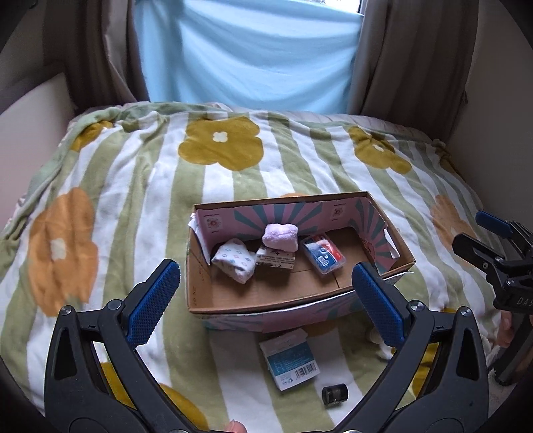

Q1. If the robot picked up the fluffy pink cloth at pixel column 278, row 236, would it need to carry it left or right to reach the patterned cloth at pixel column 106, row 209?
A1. Left.

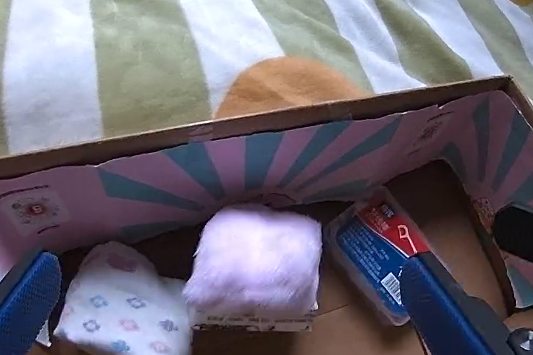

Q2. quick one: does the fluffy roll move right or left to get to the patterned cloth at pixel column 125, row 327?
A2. Left.

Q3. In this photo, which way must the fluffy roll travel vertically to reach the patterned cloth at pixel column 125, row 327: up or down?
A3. Down.

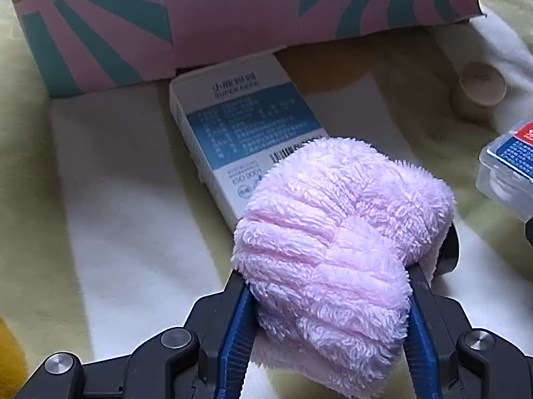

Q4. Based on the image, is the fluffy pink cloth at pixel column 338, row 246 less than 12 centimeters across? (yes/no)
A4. Yes.

